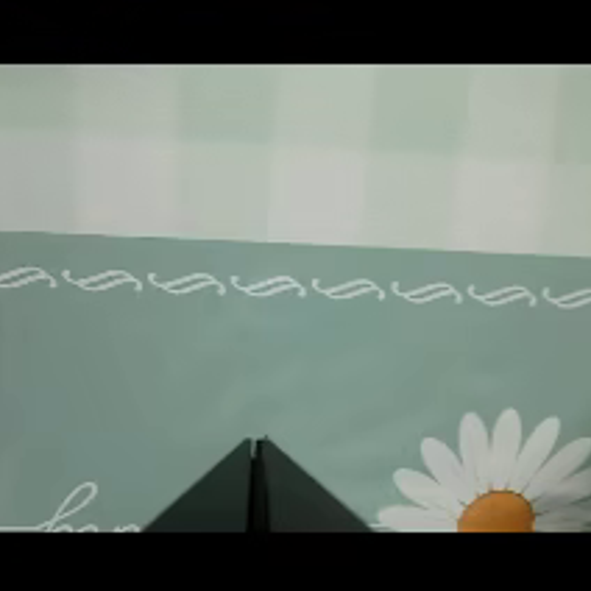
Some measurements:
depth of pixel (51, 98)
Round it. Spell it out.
Twenty-six centimetres.
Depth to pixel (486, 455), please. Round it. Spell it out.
Thirty-three centimetres.
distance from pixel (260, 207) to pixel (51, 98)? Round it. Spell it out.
Ten centimetres.
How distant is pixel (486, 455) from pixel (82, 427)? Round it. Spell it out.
Twenty centimetres.
